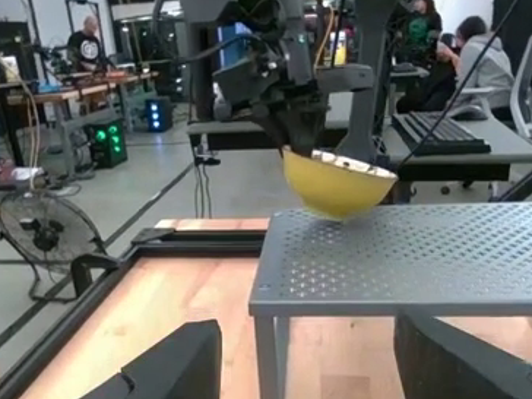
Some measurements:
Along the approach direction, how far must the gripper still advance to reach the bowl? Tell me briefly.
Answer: Roughly 33.8cm ahead of the tips.
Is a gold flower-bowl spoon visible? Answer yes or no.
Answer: no
